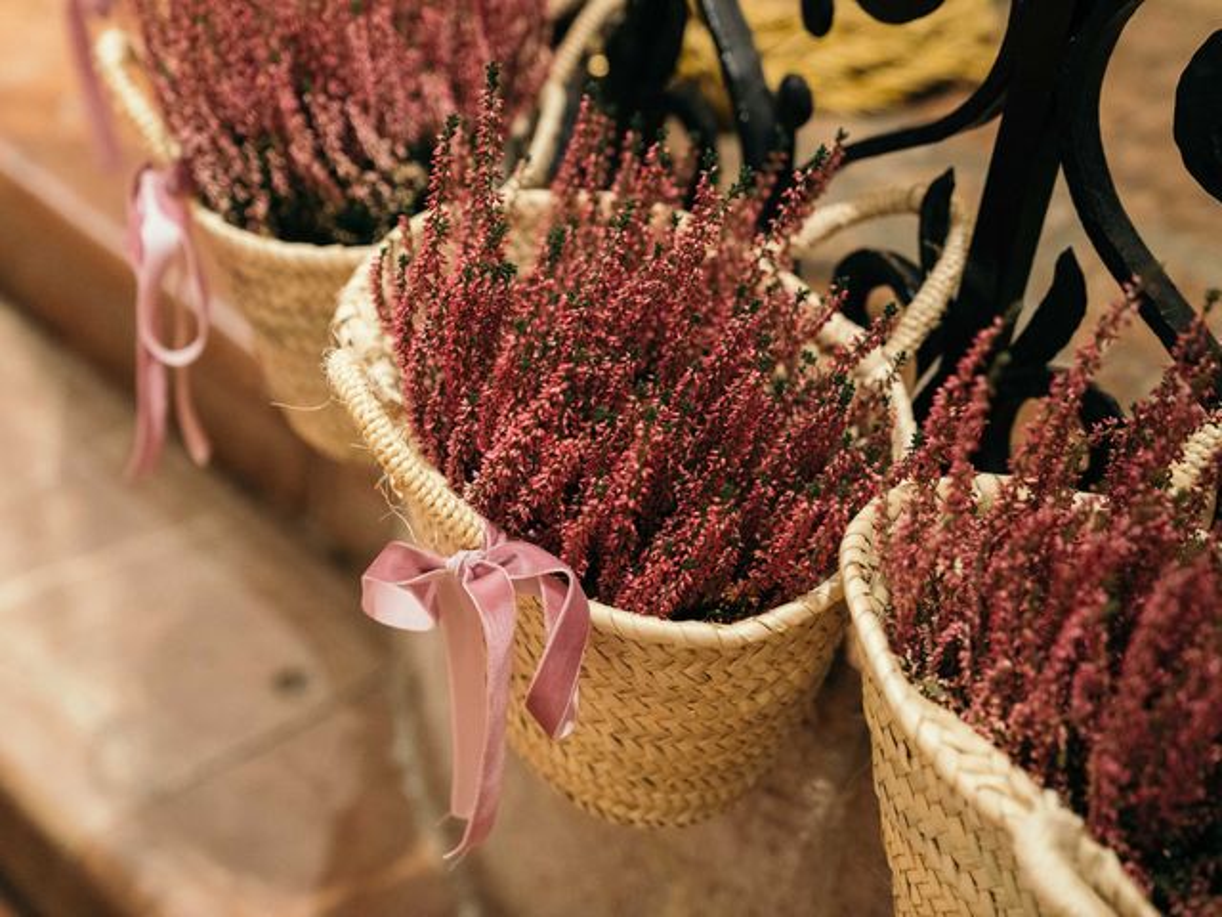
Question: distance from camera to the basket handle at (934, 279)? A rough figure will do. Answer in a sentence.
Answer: Its depth is about 0.73m.

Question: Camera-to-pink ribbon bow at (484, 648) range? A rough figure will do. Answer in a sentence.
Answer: I'd estimate 0.67m.

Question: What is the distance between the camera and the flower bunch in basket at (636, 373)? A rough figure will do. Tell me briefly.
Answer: Estimated at 0.71m.

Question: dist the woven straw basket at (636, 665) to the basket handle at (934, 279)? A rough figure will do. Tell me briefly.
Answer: Around 0.20m.

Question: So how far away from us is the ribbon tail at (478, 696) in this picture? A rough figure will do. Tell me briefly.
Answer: Close to 0.68m.

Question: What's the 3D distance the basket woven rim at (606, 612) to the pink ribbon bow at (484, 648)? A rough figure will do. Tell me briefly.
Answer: Approximately 0.05m.

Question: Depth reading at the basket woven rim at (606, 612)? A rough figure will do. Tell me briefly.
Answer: Depth: 0.64m.

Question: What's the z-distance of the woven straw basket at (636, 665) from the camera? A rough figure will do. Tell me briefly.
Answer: Maybe 0.66m.

